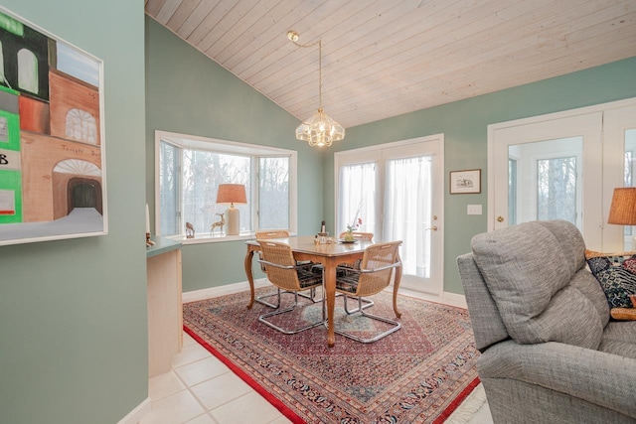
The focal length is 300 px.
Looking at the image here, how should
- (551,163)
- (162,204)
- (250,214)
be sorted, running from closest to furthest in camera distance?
(551,163) → (162,204) → (250,214)

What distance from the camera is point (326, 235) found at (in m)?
3.18

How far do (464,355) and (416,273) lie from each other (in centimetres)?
172

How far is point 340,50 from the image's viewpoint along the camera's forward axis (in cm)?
309

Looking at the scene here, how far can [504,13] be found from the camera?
2.29 metres

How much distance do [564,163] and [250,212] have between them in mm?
3871

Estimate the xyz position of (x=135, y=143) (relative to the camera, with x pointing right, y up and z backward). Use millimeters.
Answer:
(-954, 359, -1555)

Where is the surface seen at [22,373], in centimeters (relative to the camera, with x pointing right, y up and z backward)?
(-108, -59, -109)

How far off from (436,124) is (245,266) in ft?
9.40

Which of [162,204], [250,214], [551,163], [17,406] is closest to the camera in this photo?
[17,406]

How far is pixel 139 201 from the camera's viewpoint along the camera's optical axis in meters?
1.59

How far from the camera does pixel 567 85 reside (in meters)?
2.77

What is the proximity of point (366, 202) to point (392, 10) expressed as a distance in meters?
2.61

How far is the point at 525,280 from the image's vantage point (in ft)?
3.73

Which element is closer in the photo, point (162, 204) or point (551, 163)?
point (551, 163)

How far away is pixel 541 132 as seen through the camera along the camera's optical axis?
115 inches

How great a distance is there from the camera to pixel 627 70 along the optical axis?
2.49 m

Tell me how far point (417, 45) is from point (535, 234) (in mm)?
2172

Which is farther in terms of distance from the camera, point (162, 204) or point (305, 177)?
point (305, 177)

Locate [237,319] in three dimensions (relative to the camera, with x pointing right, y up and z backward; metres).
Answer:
(-0.82, -1.08, -3.00)

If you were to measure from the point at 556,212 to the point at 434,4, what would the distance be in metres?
2.20

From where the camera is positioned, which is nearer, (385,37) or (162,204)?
(385,37)

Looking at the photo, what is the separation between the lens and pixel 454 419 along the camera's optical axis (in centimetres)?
158
